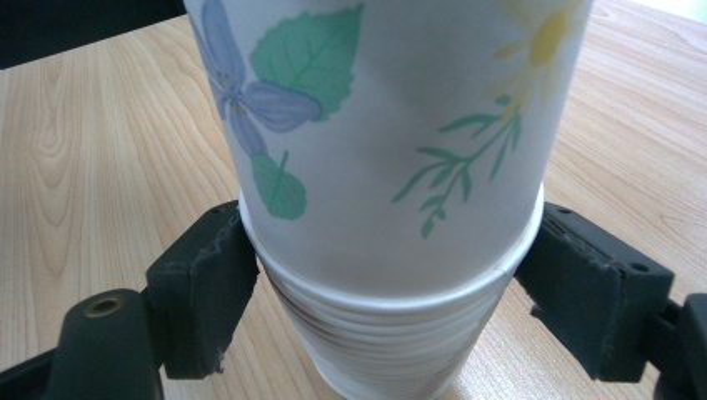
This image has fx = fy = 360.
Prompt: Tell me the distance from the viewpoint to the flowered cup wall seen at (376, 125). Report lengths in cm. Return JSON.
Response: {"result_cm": 3.7}

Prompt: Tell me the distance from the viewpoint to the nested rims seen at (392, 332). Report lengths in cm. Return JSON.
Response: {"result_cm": 6.4}

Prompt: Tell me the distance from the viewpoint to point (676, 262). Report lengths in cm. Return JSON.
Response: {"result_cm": 17.0}

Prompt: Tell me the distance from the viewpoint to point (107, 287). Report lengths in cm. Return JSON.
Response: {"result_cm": 18.9}

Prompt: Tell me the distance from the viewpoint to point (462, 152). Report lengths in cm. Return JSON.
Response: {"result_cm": 4.1}

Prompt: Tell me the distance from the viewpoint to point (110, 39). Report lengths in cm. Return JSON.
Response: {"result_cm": 38.6}

